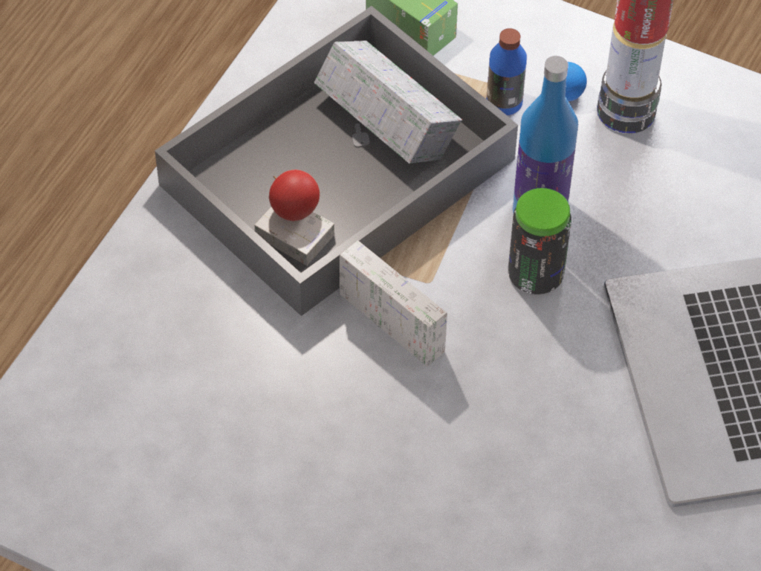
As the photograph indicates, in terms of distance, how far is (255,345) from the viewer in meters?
2.826

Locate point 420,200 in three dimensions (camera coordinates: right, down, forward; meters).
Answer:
(0.054, -0.115, 2.887)

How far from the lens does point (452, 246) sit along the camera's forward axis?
2.923m

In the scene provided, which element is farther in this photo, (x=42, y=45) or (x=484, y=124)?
(x=42, y=45)

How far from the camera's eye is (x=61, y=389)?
9.130 feet

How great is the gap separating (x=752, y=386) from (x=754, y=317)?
11.0 cm

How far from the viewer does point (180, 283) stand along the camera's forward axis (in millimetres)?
2883

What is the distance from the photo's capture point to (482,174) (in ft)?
9.747

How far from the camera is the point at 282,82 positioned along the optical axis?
9.900 ft

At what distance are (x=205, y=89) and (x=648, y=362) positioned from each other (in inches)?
56.91

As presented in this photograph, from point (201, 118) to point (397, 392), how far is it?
0.539m

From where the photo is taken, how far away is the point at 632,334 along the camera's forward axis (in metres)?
2.827

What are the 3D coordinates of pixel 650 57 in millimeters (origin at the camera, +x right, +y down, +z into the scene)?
(368, -310, 2921)

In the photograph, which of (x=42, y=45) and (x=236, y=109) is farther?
(x=42, y=45)

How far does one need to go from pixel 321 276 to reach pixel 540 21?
59.9cm

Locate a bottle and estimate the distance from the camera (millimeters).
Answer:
[507,72], 2985 millimeters

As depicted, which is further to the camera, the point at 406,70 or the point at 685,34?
the point at 685,34

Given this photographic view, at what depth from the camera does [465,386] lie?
2791 millimetres
